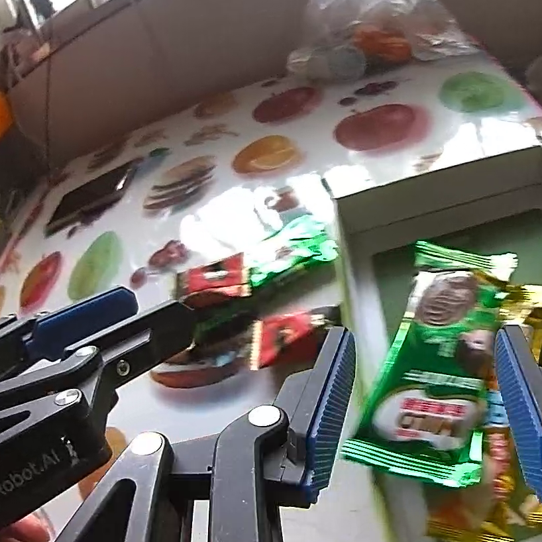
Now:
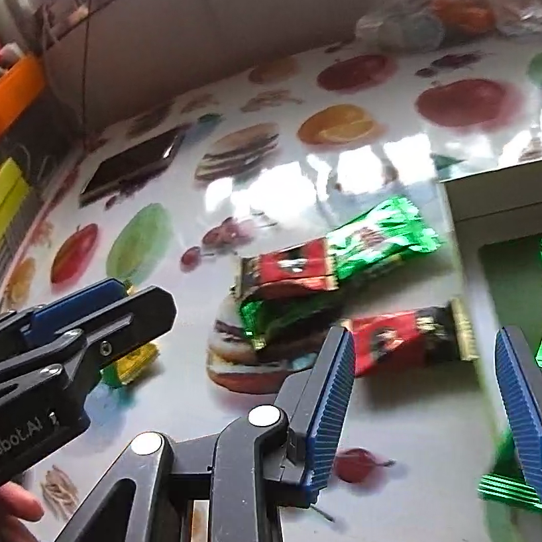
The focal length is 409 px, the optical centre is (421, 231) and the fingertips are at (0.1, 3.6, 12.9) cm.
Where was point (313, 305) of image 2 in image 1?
[231, 310]
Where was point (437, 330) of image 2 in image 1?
[327, 325]
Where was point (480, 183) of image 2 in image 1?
[371, 197]
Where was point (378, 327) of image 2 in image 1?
[280, 325]
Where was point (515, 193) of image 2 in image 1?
[405, 204]
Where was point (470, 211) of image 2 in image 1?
[364, 223]
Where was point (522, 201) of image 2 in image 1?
[414, 211]
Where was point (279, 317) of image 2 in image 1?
[204, 321]
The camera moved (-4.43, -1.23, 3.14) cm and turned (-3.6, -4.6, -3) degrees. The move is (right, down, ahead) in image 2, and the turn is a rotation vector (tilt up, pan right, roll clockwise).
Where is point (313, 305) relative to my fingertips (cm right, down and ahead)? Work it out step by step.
Match in image 1: (231, 310)
Lens distortion: too large to triangulate
Depth by eye ≈ 22.3 cm
Right of the camera ≈ -6.1 cm
Down from the camera ≈ 4.2 cm
From the fingertips = (right, down, depth) - fingertips = (-6.1, 4.2, 22.3) - (0.1, 3.6, 12.9) = (-6.2, 0.6, 9.4) cm
Between the fingers? no
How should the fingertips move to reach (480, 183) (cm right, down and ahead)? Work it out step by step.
Match in image 1: (371, 197)
Lens distortion: small
Corrected for the turn = (371, 197) rotated by (3.6, 4.6, 3) degrees = (406, 170)
Shift in x = 406 - 480 = -74 px
Pixels from centre = 406 - 421 = -15 px
Depth = (focal length × move right - pixels from centre × move ahead) / shift = (409 × (-4.43) - (-15) × 3.14) / (-74) = (-1811.87 - (-47.1)) / (-74) = -1764.77 / (-74) = 23.8 cm
Right of the camera = (x - centre x) × depth / focal length = (480 - 421) × 23.8 / 409 = 3.4 cm
Down from the camera = (y - centre y) × depth / focal length = (183 - 231) × 23.8 / 409 = -2.8 cm
From the fingertips = (right, down, depth) - fingertips = (3.4, -2.8, 23.8) - (0.1, 3.6, 12.9) = (3.3, -6.4, 10.9) cm
Between the fingers? no
